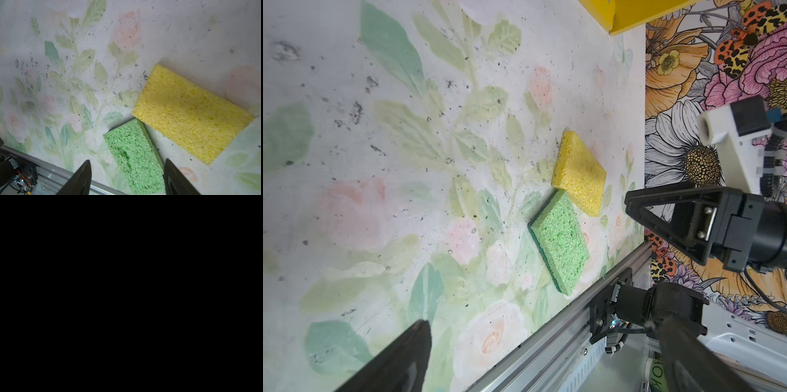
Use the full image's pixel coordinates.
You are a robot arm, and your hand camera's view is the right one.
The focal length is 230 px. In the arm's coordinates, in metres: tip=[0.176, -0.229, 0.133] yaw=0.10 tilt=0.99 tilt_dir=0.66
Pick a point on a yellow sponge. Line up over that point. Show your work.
Yellow sponge: at (580, 176)
Going straight down, the gripper lands at: (407, 276)
Gap right in the image ≈ 0.219 m
Gap up in the image ≈ 0.082 m
Image right, in the arm's axes = (cos(yaw), sin(yaw)) = (cos(0.10), sin(0.10)) = (0.995, 0.100)
Image up, in the arm's axes = (-sin(yaw), cos(yaw)) = (-0.100, 0.995)
Move = gap right × image right + gap up × image up = 0.219 × (0.995, 0.100) + 0.082 × (-0.100, 0.995) = (0.210, 0.103) m
Target = tip + move = (0.176, -0.229) + (0.210, 0.103) = (0.386, -0.126) m
Distance to move = √(0.210² + 0.103²) = 0.234 m
Already lined up (within 0.02 m)? 0.234 ≥ 0.02, so no
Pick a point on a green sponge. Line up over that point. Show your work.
Green sponge: at (558, 240)
Going straight down, the gripper lands at: (407, 276)
Gap right in the image ≈ 0.165 m
Gap up in the image ≈ 0.005 m
Image right, in the arm's axes = (cos(yaw), sin(yaw)) = (cos(0.10), sin(0.10)) = (0.995, 0.100)
Image up, in the arm's axes = (-sin(yaw), cos(yaw)) = (-0.100, 0.995)
Move = gap right × image right + gap up × image up = 0.165 × (0.995, 0.100) + 0.005 × (-0.100, 0.995) = (0.164, 0.021) m
Target = tip + move = (0.176, -0.229) + (0.164, 0.021) = (0.340, -0.208) m
Distance to move = √(0.164² + 0.021²) = 0.165 m
Already lined up (within 0.02 m)? 0.165 ≥ 0.02, so no
